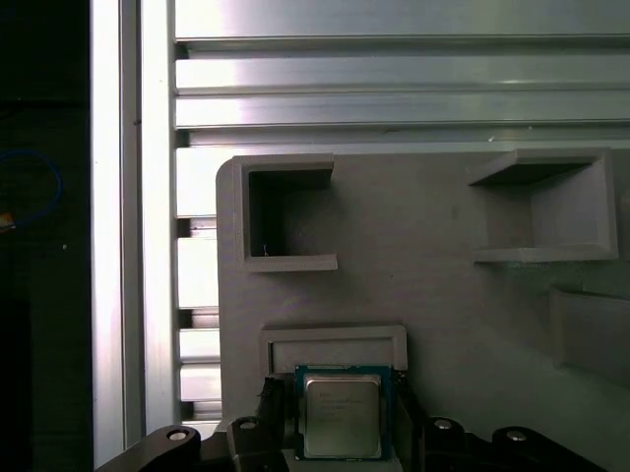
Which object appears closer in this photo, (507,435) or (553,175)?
(507,435)

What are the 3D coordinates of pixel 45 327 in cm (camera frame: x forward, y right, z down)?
(100.1, -70.1, 22.7)

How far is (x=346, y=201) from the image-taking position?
0.166 metres

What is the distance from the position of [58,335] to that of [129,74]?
106.2cm

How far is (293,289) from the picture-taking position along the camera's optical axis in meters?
0.164

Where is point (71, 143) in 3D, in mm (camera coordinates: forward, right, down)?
(1023, -648, -260)

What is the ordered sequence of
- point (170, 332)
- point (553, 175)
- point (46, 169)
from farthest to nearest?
point (46, 169) → point (170, 332) → point (553, 175)

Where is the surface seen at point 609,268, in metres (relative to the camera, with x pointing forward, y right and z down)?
(0.168, 0.129, 0.012)

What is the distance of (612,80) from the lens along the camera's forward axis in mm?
179

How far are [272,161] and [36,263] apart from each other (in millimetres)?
1138

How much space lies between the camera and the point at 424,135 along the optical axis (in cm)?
17.7

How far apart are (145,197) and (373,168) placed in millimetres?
101

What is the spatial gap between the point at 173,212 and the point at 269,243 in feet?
0.152

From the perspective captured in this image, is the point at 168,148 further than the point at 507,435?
Yes

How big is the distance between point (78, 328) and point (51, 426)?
0.844 ft

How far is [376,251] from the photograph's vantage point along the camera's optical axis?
166 mm

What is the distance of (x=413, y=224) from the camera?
0.166 meters

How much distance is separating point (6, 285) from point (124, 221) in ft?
3.634

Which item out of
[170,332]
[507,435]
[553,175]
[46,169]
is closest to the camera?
[507,435]

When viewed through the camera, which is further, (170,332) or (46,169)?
(46,169)

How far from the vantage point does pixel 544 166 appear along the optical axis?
0.445 ft

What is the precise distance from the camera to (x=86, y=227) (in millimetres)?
1015

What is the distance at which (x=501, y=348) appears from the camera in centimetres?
16.5
